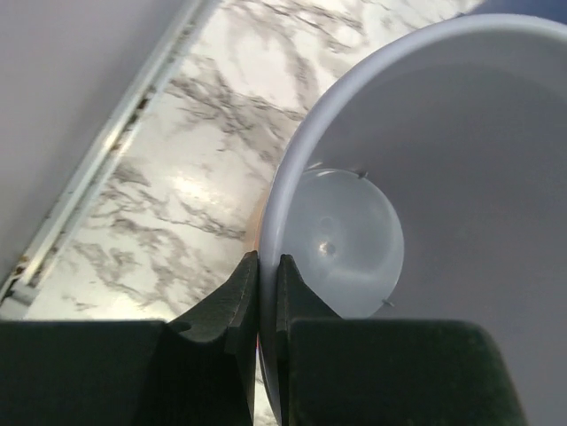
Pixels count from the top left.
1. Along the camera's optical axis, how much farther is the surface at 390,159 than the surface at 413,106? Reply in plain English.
Behind the surface at 413,106, at a greater camera distance, sits the surface at 390,159, by 0.039 m.
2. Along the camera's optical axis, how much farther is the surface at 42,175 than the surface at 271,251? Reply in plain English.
Behind the surface at 271,251, at a greater camera distance, sits the surface at 42,175, by 0.218 m.
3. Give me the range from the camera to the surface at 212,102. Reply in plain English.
The surface at 212,102 lies at roughly 0.407 m from the camera.
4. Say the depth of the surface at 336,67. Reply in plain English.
The distance between the lens and the surface at 336,67 is 0.440 m.
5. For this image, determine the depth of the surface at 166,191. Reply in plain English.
The surface at 166,191 appears at a camera distance of 0.392 m.
